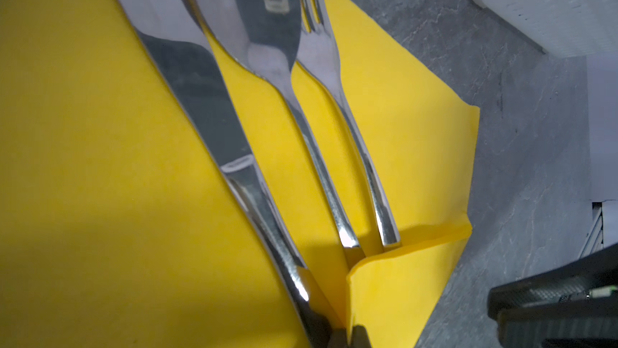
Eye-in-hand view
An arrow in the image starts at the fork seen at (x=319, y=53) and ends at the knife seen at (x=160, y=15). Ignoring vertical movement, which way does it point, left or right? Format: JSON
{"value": "left"}
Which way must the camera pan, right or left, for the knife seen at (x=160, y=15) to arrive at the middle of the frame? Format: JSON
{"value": "left"}
